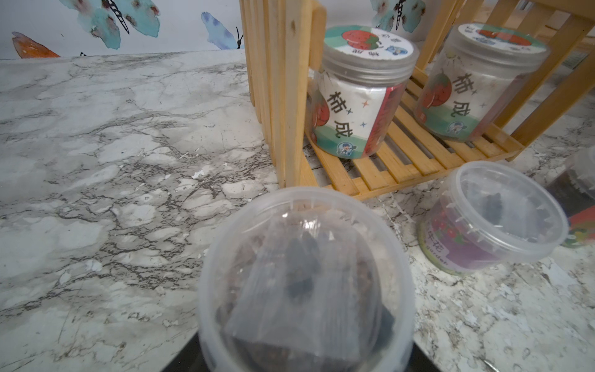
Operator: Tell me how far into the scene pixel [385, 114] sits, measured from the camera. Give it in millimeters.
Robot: It's roughly 183 mm from the lens.
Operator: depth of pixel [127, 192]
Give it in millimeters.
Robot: It's about 199 mm away.
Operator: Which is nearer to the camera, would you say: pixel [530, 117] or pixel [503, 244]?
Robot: Pixel [503, 244] is closest.
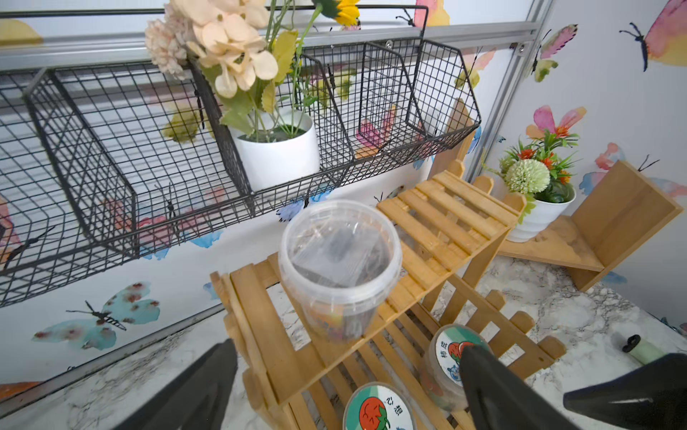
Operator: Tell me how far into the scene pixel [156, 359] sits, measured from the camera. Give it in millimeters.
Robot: It's roughly 401 mm from the lens.
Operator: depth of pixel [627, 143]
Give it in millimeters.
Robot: It's about 491 mm away.
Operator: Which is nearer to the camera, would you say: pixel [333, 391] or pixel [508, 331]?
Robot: Pixel [508, 331] is closest.
